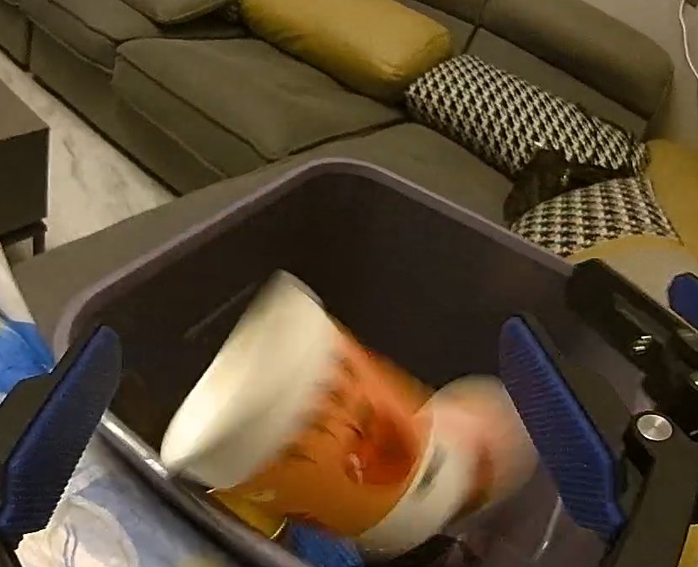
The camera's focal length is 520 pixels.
Q1. Camera-to-surface at column 53, row 143 range?
A1. The surface at column 53, row 143 lies at roughly 53.0 inches from the camera.

Q2. Camera-to-surface at column 283, row 21 range?
A2. The surface at column 283, row 21 lies at roughly 56.3 inches from the camera.

Q3. Camera-to-surface at column 183, row 497 range?
A3. The surface at column 183, row 497 lies at roughly 5.8 inches from the camera.

Q4. Camera-to-surface at column 595, row 132 range?
A4. The surface at column 595, row 132 lies at roughly 46.4 inches from the camera.

Q5. Camera-to-surface at column 56, row 436 range?
A5. The surface at column 56, row 436 lies at roughly 3.1 inches from the camera.

Q6. Camera-to-surface at column 71, row 202 range?
A6. The surface at column 71, row 202 lies at roughly 47.7 inches from the camera.

Q7. Is the separation between the surface at column 28, row 395 and the camera under 1 inch? (Y/N)
A7. N.

Q8. how far between the surface at column 595, row 132 and the surface at column 53, row 143
A8. From the surface at column 595, row 132 to the surface at column 53, row 143 it is 61.3 inches.

